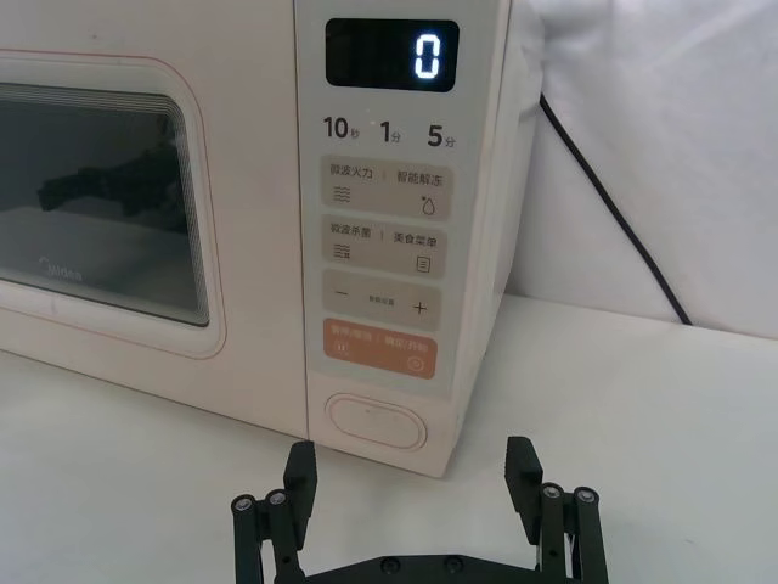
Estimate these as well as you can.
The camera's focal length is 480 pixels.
Tip to tip, the button measures about 6 centimetres.
The camera is separated from the button by 26 centimetres.
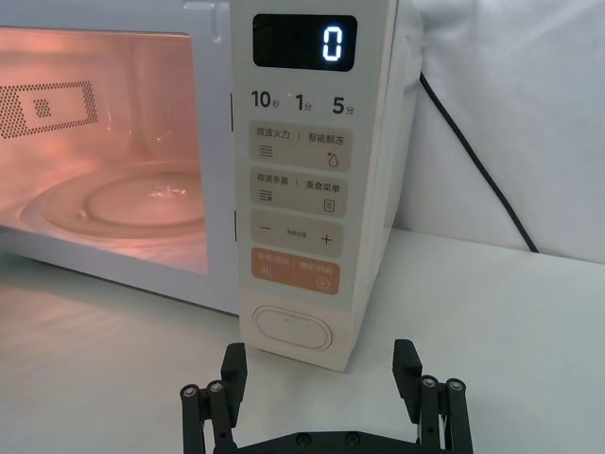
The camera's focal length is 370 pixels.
The camera is separated from the button by 26 centimetres.
